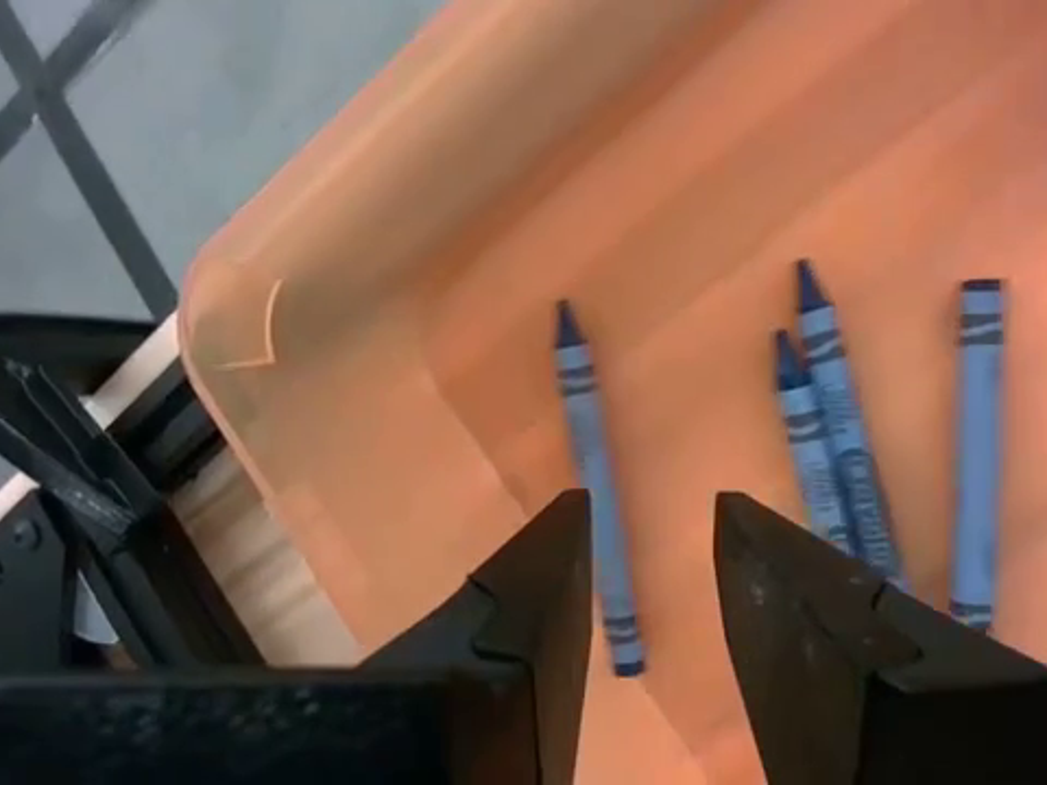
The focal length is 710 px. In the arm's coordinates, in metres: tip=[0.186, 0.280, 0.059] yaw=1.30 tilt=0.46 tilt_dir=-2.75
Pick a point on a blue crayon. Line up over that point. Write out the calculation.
Blue crayon: at (572, 349)
Going straight down, the gripper lands at: (711, 481)
Gap right in the image ≈ -0.031 m
Gap up in the image ≈ 0.031 m
Image right, in the arm's axes = (cos(yaw), sin(yaw)) = (cos(1.30), sin(1.30)) = (0.267, 0.964)
Image up, in the arm's axes = (-sin(yaw), cos(yaw)) = (-0.964, 0.267)
Move = gap right × image right + gap up × image up = -0.031 × (0.267, 0.964) + 0.031 × (-0.964, 0.267) = (-0.038, -0.022) m
New position = tip + move = (0.186, 0.280) + (-0.038, -0.022) = (0.148, 0.258) m
Length of the move = √((-0.038)² + (-0.022)²) = 0.044 m
Lined up before moving (within 0.02 m)? 0.044 ≥ 0.02, so no
